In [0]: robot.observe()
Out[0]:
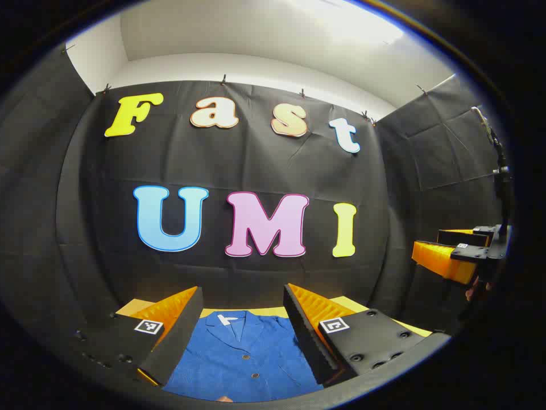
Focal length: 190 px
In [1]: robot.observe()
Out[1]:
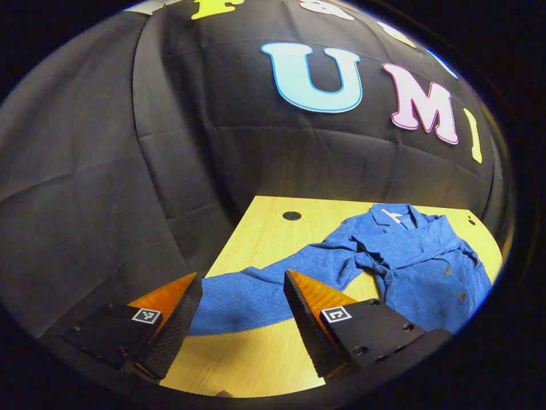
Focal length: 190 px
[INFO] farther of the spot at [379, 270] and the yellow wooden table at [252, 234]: the yellow wooden table at [252, 234]
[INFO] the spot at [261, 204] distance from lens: 612 millimeters
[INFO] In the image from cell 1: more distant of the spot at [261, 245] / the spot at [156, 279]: the spot at [156, 279]
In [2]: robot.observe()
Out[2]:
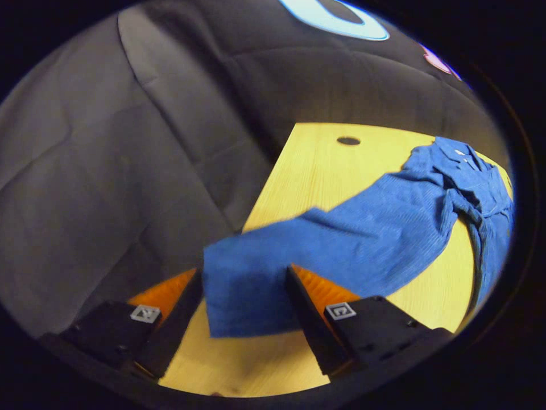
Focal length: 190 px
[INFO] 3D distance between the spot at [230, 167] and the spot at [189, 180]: 164 millimeters
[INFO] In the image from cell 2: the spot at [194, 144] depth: 515 millimeters
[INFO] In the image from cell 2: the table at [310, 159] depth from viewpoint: 354 millimeters
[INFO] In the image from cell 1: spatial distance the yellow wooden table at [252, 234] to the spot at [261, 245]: 53 millimeters
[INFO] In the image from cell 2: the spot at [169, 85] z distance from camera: 351 millimeters
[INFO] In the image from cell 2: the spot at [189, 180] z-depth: 541 millimeters
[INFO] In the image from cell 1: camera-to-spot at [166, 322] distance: 58 millimeters
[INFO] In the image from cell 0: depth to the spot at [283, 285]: 789 millimeters
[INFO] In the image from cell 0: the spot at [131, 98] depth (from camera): 646 millimeters
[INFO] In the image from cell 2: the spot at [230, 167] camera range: 640 millimeters
